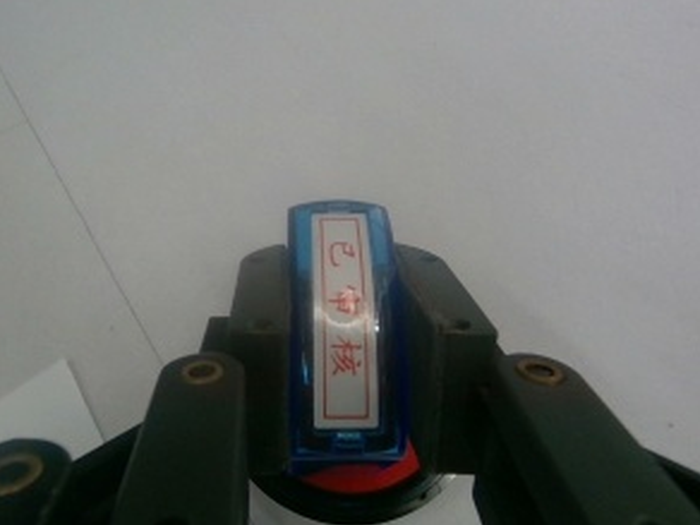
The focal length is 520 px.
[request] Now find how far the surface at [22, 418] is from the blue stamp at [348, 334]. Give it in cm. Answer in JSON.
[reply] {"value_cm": 11.9}
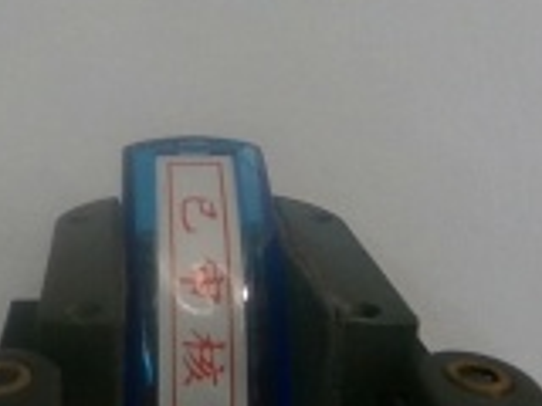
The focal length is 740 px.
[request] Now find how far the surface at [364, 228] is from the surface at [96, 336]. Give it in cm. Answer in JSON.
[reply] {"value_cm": 11.1}
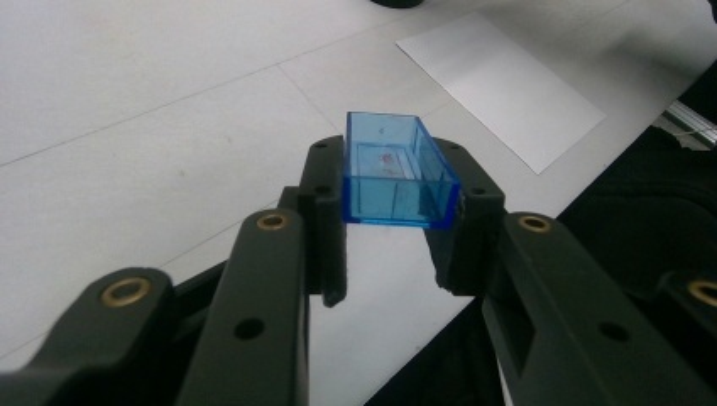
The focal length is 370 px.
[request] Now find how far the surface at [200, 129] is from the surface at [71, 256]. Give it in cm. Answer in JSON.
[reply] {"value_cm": 9.3}
